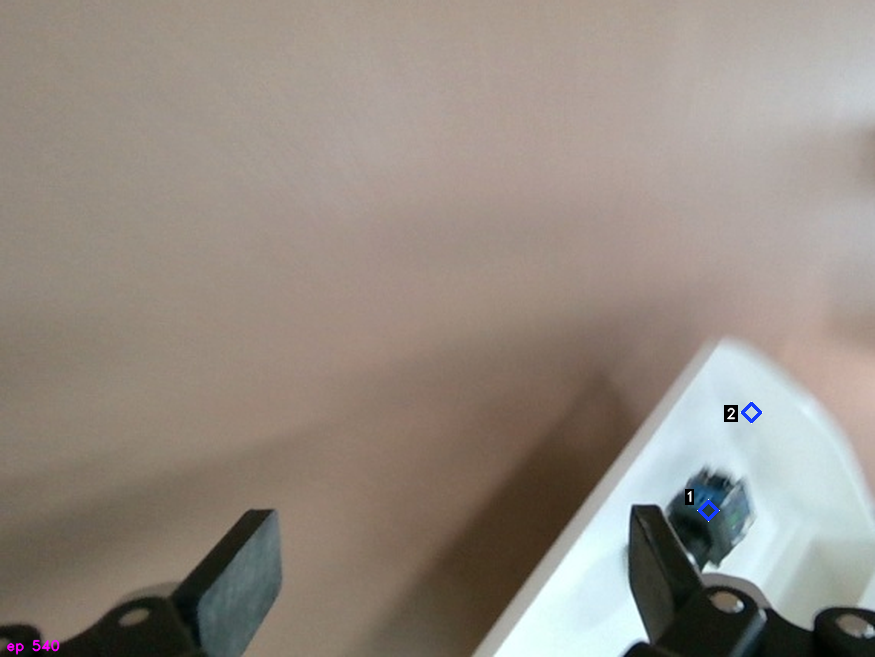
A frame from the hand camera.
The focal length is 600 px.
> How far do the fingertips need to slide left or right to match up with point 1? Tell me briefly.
Close to 15.2 cm right.
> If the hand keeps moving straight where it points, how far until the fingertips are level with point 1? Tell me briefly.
22.0 cm forward.
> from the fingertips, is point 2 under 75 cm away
Yep.
